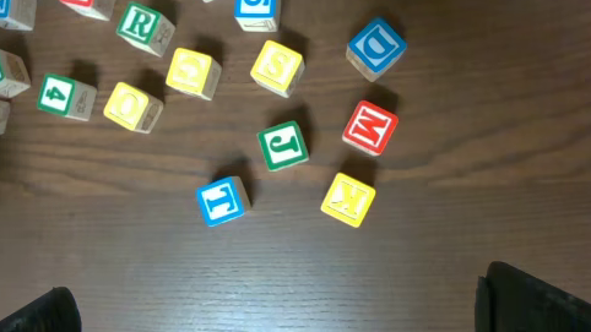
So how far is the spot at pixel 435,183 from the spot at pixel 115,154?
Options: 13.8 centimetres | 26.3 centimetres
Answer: 26.3 centimetres
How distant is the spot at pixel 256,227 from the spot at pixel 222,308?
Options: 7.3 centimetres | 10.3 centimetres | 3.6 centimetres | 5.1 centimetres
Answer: 7.3 centimetres
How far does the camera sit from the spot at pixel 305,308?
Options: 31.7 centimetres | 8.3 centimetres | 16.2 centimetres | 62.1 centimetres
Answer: 31.7 centimetres
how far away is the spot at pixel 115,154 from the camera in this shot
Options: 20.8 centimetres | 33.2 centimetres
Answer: 33.2 centimetres
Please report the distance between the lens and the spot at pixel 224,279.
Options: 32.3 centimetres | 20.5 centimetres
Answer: 32.3 centimetres
